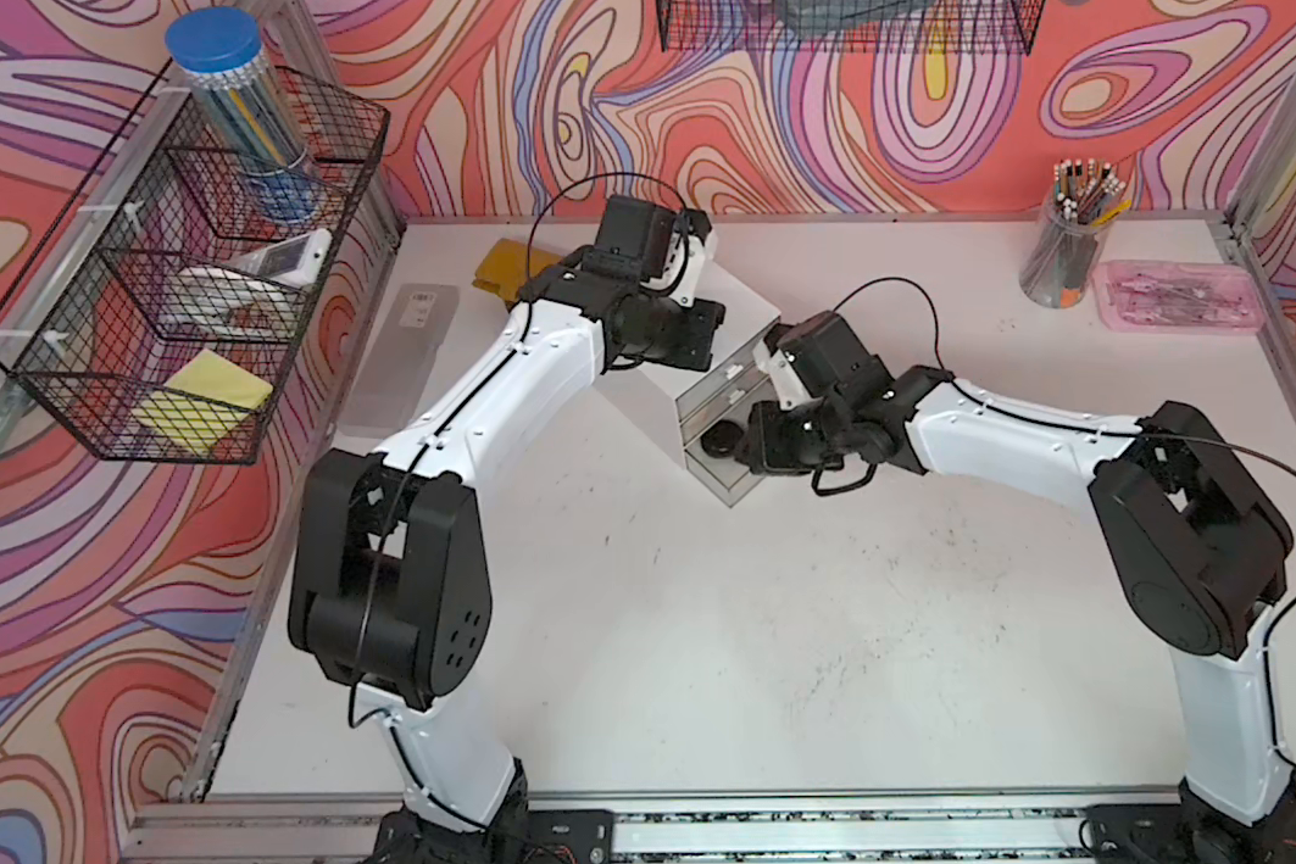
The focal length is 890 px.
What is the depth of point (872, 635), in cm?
87.4
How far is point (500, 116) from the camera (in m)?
1.132
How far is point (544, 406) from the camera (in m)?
0.580
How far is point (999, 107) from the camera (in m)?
1.140
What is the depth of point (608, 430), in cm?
103.3
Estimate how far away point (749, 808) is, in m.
0.784
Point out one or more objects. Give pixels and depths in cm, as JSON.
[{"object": "white item in left basket", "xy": [298, 261], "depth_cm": 74.3}, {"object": "yellow sticky notes", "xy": [207, 399], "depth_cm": 63.9}, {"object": "blue lid pencil jar", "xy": [222, 53], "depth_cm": 71.1}, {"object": "mesh pen holder cup", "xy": [1060, 260], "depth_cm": 108.8}, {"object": "clear plastic box", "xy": [422, 313], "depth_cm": 109.0}, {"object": "pink transparent pencil case", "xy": [1140, 297], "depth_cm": 113.2}]
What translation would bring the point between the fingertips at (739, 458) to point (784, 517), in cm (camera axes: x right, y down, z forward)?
4.7, 6.9, 3.4
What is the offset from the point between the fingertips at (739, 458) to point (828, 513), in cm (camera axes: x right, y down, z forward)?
9.4, 6.4, 3.0
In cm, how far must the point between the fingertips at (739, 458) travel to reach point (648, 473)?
12.2
